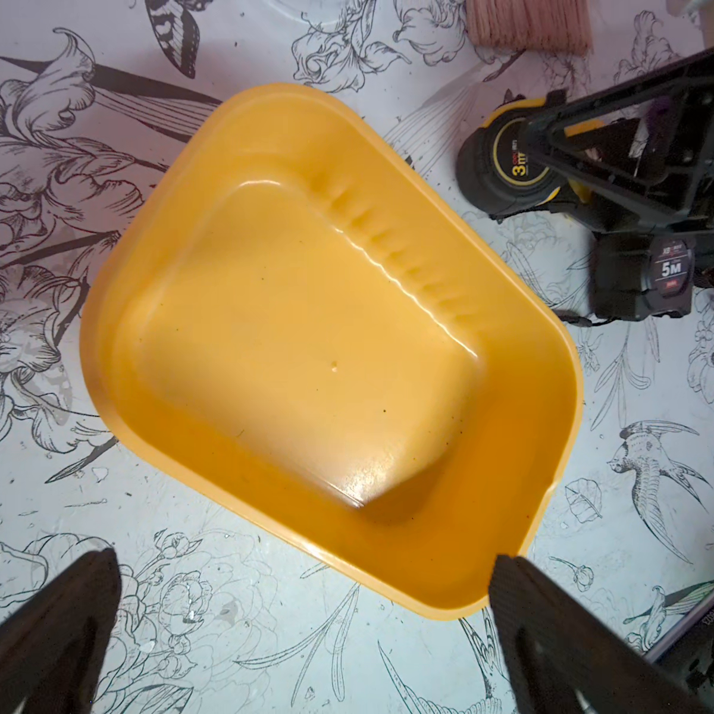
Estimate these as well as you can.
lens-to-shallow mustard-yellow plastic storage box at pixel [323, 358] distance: 24 centimetres
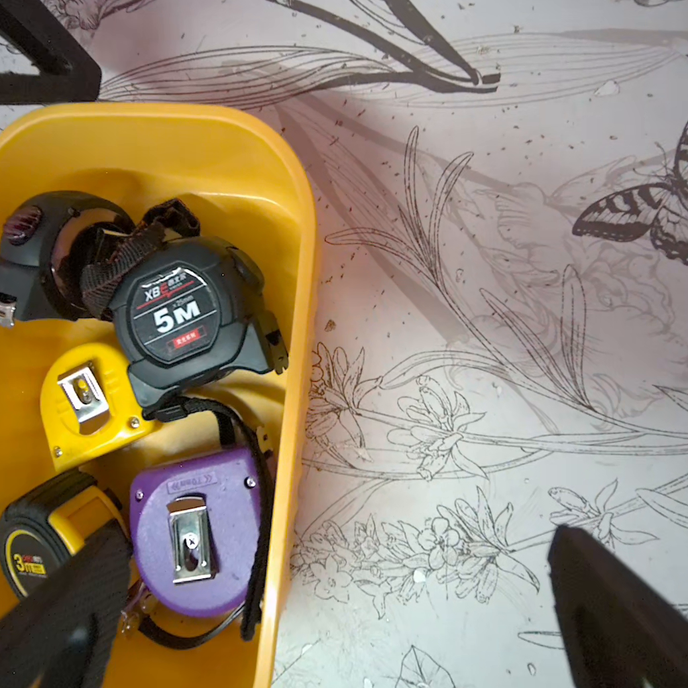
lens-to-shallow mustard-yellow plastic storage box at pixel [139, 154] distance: 22 centimetres
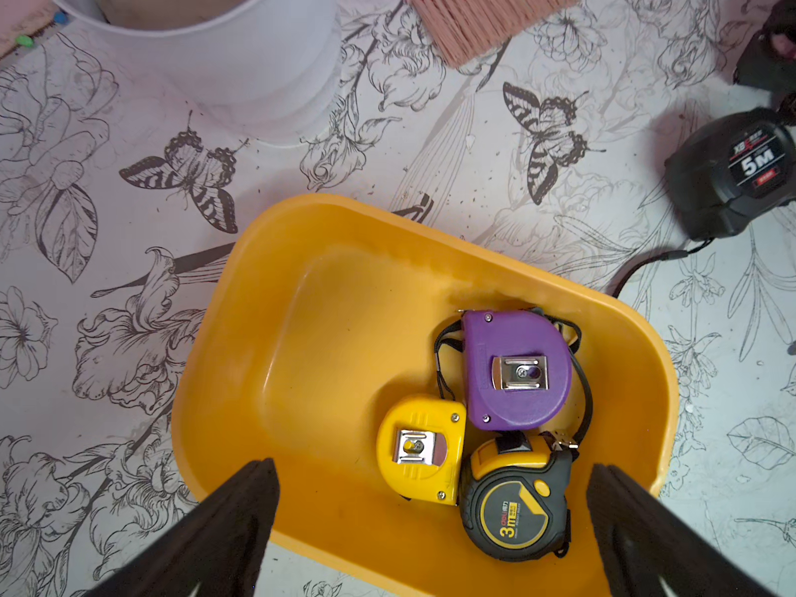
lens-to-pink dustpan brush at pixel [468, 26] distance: 24 centimetres
